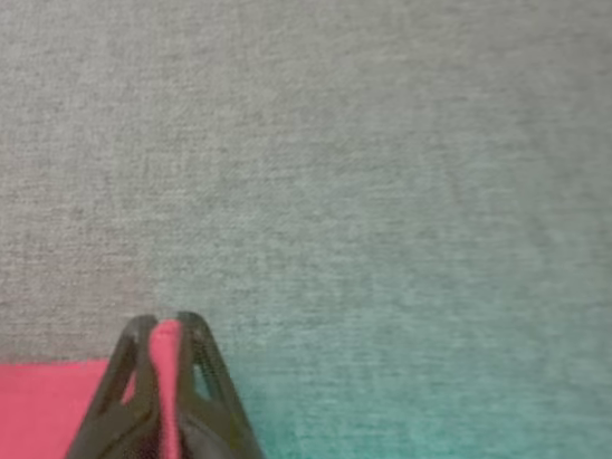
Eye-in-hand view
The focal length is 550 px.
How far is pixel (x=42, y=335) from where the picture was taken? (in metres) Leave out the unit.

0.103

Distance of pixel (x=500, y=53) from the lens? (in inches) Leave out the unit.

5.9

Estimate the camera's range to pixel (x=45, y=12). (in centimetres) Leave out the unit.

15.6

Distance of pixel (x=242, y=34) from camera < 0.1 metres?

No

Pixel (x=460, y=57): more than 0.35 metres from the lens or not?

No

